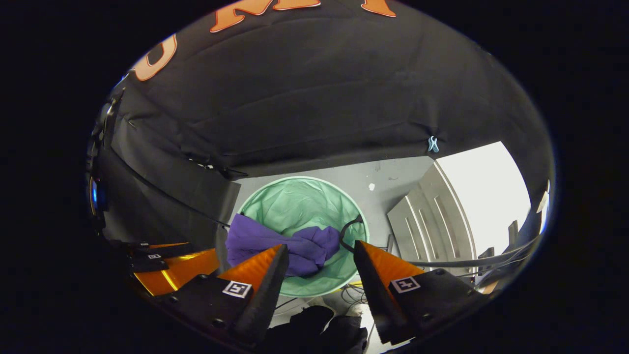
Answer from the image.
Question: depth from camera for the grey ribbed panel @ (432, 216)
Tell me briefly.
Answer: 40.3cm or so.

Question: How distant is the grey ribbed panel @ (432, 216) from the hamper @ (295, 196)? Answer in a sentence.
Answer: My estimate is 51.6cm.

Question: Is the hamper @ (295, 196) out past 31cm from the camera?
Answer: Yes

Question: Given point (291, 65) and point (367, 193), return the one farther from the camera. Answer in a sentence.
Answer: Point (367, 193) is more distant.

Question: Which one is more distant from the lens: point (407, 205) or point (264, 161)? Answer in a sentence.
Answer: The farther one is point (264, 161).

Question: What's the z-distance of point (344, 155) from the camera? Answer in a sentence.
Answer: It's about 102.4cm away.

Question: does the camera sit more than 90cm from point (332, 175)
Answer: Yes

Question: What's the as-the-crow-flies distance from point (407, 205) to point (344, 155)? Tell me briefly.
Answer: Best guess: 57.2cm.

